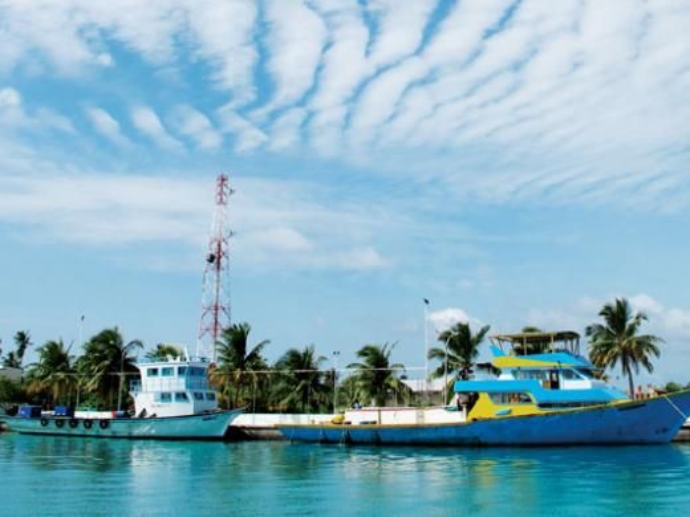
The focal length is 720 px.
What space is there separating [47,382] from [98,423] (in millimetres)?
15342

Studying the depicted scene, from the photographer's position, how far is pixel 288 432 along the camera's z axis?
3655 cm

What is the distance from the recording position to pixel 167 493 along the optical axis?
1923cm

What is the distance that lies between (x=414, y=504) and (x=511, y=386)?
14.9 metres

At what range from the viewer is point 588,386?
3021 centimetres

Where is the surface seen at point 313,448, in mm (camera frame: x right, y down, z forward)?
(-1430, 8921, 33712)

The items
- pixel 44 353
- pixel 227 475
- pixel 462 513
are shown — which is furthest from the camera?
pixel 44 353

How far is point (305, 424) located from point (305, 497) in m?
18.3

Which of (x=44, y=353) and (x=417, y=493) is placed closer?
(x=417, y=493)

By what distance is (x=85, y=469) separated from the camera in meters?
25.4

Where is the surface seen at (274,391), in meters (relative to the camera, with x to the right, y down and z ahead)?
(-4.60, 8.74, 47.35)

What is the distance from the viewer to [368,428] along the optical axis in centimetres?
3379

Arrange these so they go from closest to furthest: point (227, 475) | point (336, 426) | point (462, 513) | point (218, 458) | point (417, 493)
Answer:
1. point (462, 513)
2. point (417, 493)
3. point (227, 475)
4. point (218, 458)
5. point (336, 426)

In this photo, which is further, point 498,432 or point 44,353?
point 44,353

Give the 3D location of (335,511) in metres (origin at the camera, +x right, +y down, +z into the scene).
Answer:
(-0.21, 5.64, 16.03)

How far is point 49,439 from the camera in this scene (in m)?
43.2

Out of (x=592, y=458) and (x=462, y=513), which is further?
(x=592, y=458)

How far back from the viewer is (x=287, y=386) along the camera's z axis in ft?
154

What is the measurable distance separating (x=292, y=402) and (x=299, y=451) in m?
14.1

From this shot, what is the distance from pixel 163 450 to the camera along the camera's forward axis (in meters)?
34.4

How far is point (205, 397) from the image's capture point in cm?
4273

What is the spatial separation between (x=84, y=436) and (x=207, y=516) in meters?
32.1

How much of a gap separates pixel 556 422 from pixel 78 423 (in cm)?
2943
